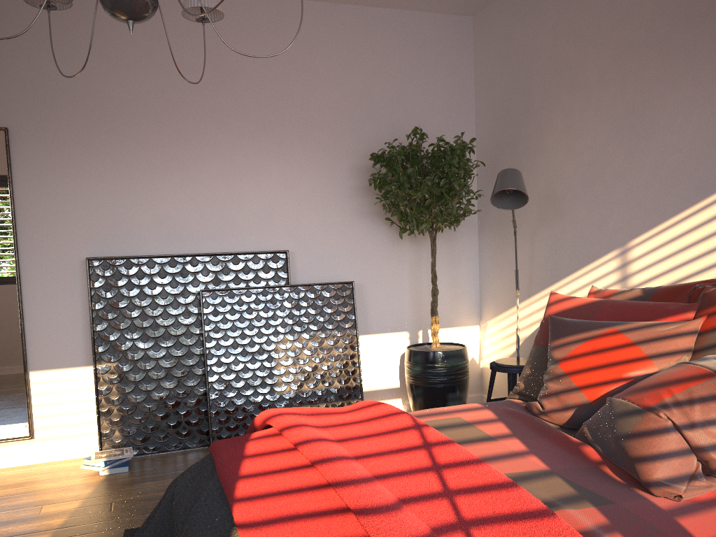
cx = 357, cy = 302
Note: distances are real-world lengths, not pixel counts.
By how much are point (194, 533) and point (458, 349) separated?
99.4 inches

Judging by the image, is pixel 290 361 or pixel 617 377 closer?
pixel 617 377

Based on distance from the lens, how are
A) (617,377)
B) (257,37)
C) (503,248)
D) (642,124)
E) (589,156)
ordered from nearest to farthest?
(617,377) < (642,124) < (589,156) < (257,37) < (503,248)

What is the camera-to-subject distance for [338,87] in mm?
4277

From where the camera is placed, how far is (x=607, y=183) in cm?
338

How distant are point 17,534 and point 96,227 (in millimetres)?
1831

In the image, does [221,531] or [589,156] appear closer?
[221,531]

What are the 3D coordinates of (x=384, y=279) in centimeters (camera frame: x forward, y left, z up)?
(447, -19, 17)

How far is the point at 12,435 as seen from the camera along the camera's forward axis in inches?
147

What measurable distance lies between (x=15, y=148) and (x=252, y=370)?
6.33ft

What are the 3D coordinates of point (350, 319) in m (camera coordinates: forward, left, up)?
(4.20, 0.05, -0.11)

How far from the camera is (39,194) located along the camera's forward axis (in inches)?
146

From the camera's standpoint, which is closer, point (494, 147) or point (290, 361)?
point (290, 361)

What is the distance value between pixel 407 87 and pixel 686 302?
102 inches

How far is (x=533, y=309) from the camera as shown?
4092 millimetres

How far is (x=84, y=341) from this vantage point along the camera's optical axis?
3.84m

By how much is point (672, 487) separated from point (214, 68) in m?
3.56

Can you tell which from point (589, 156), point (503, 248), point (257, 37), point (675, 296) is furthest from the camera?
point (503, 248)

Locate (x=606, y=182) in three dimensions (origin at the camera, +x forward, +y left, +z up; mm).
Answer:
(3387, -1360, 659)

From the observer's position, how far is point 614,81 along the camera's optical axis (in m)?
3.29

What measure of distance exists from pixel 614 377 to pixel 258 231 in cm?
257

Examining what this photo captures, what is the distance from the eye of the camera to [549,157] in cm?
384

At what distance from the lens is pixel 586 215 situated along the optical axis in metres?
3.55
